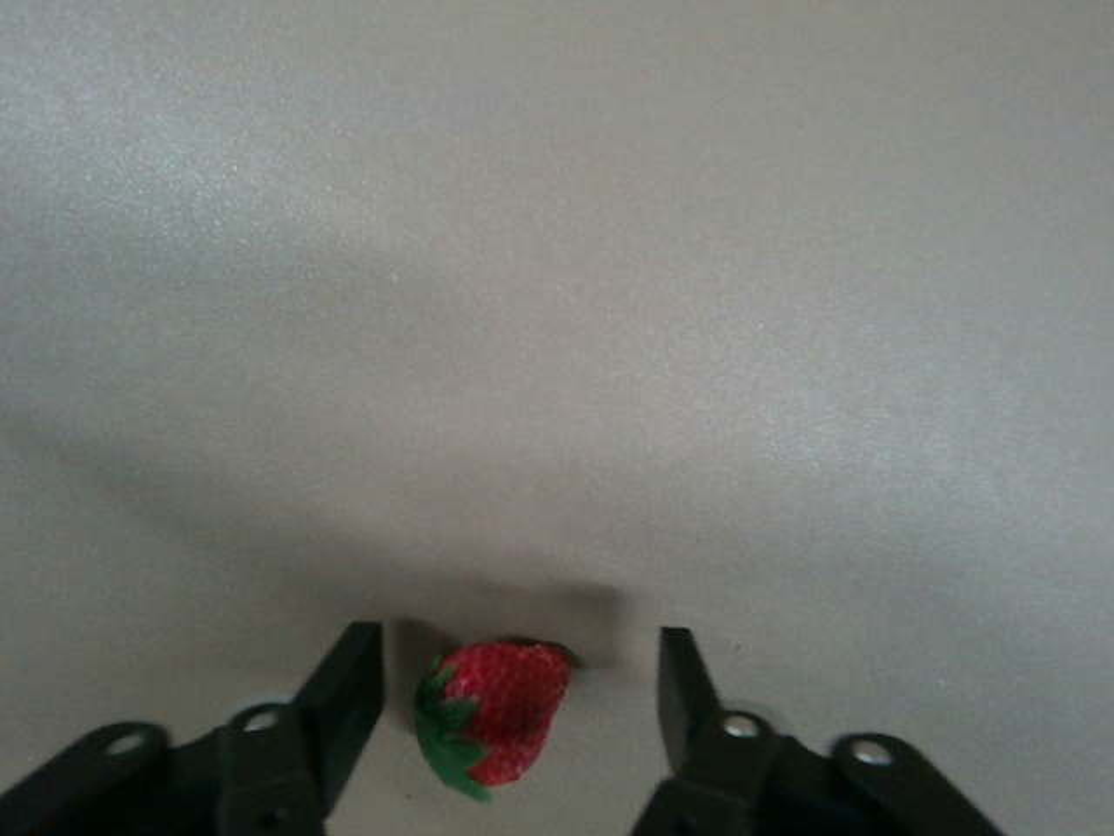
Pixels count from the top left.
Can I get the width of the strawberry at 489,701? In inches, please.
approximately 1.2 in
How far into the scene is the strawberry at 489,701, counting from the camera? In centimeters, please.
approximately 14.2 cm
